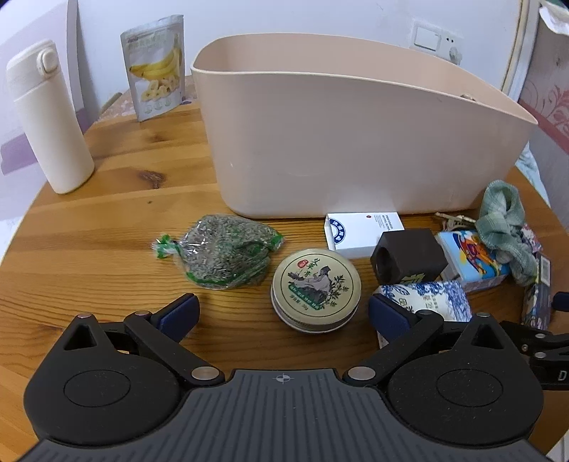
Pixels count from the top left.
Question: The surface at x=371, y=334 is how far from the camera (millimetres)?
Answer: 149 mm

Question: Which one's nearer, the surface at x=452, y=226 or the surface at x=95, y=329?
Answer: the surface at x=95, y=329

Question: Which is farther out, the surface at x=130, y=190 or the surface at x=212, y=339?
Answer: the surface at x=130, y=190

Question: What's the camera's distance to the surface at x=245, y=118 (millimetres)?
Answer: 129 mm

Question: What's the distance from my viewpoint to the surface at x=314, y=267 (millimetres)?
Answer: 156 mm

